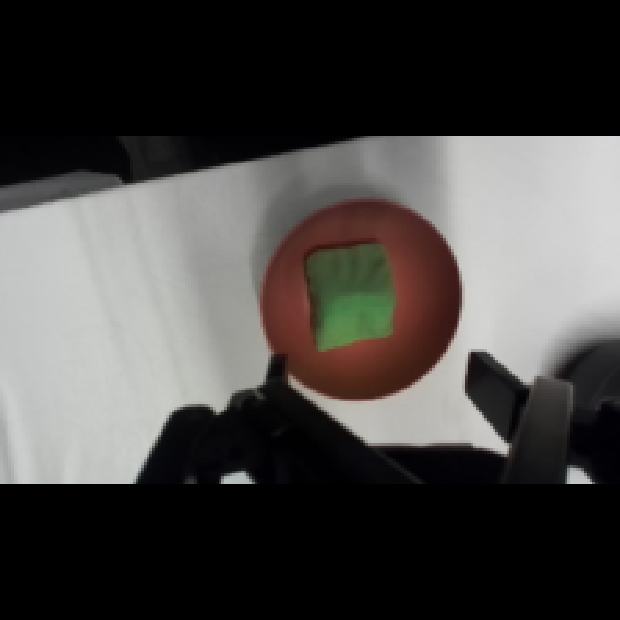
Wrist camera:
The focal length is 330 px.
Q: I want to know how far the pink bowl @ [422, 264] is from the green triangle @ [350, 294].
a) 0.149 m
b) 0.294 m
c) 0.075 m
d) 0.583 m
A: c
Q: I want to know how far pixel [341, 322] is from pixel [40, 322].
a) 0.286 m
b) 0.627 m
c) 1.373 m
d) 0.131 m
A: a
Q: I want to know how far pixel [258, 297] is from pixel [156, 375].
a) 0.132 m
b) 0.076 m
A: a
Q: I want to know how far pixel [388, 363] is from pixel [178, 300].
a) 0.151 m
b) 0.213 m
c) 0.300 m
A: b
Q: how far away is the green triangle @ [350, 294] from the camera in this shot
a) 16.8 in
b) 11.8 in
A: b
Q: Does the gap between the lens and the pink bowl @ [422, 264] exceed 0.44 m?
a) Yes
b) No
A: b
